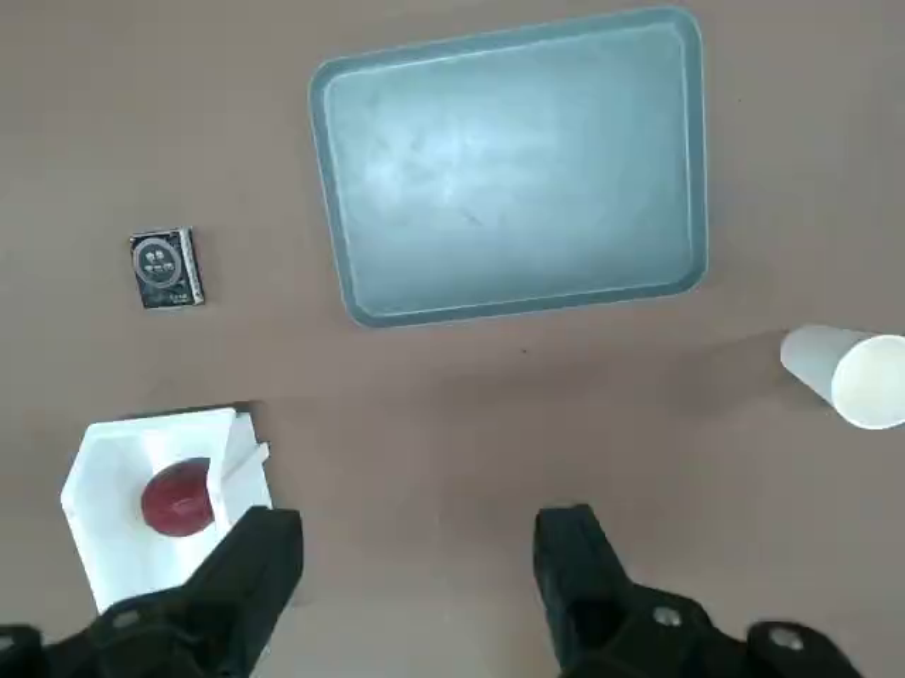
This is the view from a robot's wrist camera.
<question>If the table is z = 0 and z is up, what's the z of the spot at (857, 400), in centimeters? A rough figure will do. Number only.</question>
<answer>11</answer>
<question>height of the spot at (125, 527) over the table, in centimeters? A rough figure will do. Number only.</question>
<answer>6</answer>
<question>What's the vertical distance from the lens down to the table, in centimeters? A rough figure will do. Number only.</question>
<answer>54</answer>
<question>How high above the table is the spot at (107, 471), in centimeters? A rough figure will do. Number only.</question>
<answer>6</answer>
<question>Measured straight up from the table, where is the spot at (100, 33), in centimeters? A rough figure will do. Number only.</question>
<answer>0</answer>
